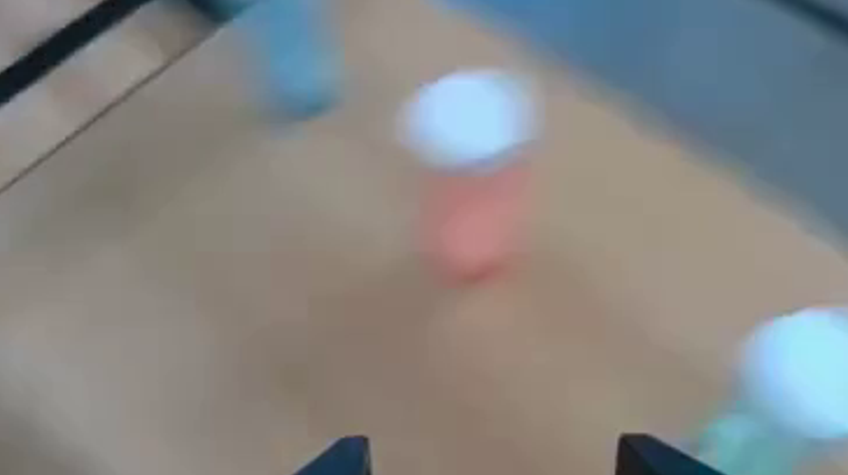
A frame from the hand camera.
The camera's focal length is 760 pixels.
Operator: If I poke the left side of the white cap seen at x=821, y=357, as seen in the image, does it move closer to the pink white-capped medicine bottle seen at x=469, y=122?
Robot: no
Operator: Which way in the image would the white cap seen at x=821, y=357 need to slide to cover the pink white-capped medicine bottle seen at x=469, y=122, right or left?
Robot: left
